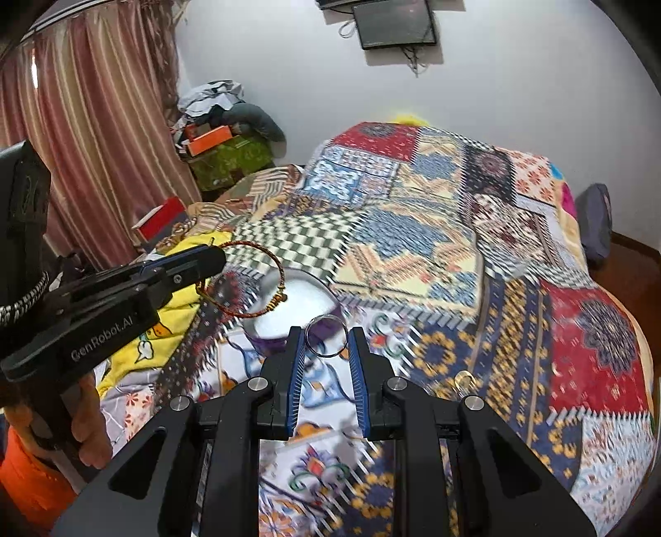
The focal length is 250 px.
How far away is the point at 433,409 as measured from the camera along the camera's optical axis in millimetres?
64

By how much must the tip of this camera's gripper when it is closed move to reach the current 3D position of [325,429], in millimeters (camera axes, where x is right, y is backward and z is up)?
(2, -62, -99)

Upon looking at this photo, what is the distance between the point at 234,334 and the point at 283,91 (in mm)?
1668

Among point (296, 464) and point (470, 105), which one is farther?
point (470, 105)

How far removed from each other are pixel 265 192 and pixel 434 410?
112.5 centimetres

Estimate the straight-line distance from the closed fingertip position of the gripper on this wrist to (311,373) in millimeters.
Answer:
119

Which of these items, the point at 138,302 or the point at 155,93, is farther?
the point at 155,93

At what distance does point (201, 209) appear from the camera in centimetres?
99.3

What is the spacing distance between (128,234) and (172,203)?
0.658 meters

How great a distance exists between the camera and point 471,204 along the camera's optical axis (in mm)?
497

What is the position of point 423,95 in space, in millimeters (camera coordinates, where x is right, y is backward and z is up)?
(543, -1043, 950)

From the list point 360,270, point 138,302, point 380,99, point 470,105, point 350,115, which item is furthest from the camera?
point 350,115

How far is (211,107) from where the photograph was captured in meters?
1.266

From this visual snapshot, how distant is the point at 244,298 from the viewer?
0.327 m

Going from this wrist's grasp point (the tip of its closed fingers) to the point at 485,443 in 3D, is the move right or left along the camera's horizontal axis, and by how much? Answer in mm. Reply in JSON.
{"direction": "right", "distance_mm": 43}

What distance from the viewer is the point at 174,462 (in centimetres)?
4.5

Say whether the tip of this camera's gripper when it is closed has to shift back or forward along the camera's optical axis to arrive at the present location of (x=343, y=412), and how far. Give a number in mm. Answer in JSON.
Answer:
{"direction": "forward", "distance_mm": 72}

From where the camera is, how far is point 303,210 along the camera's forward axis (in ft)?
1.885

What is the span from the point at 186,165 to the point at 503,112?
2091mm

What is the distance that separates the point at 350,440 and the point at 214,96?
185.5 centimetres

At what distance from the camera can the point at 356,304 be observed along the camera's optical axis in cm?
28.1

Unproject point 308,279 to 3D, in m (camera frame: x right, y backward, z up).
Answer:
(-0.016, -0.293, -0.007)

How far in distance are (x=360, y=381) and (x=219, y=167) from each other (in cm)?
170.7

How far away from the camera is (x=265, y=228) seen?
0.441 m

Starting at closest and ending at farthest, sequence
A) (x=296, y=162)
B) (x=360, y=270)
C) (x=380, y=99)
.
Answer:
(x=360, y=270), (x=380, y=99), (x=296, y=162)

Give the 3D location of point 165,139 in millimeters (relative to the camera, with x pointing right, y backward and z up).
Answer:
(-1157, -1425, 988)

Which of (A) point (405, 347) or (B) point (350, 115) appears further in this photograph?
(B) point (350, 115)
